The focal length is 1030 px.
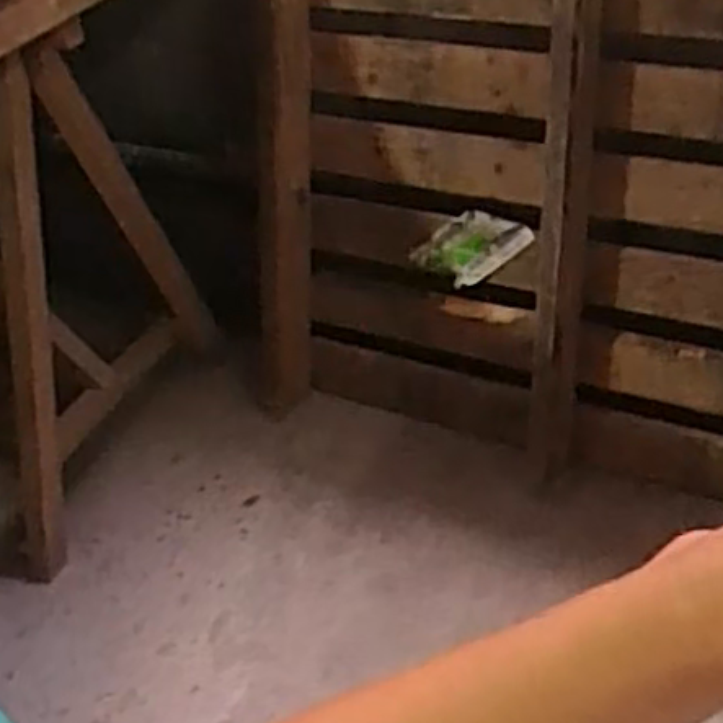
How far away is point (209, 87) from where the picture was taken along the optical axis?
63.12 inches

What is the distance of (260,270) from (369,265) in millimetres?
193

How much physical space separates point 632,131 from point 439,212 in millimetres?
327

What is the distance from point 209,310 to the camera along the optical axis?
1.696 m

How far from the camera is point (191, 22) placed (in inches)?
60.36

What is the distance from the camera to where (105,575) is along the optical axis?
4.932 ft

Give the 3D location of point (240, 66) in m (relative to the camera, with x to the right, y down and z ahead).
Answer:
(-0.185, -0.452, 1.564)

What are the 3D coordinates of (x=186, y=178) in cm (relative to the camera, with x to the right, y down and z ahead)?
(-28.8, -30.5, 172.6)

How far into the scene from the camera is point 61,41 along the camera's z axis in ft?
4.081

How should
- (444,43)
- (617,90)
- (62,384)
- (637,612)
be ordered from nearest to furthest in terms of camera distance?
(637,612)
(617,90)
(444,43)
(62,384)

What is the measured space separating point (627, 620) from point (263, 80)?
55.62 inches

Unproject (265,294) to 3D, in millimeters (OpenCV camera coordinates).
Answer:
(-154, -111, 1693)

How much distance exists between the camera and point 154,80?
5.298 ft

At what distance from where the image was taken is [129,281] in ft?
5.392

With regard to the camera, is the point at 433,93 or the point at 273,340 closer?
the point at 433,93

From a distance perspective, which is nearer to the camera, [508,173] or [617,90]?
[617,90]

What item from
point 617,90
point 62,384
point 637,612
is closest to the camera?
point 637,612

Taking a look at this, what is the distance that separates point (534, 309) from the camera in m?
1.455

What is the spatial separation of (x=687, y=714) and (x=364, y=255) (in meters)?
1.346

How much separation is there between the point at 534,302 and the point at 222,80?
23.40 inches

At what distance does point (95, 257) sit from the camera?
5.329 feet

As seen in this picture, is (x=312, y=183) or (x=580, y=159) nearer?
(x=580, y=159)

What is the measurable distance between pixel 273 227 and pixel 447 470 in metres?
0.480
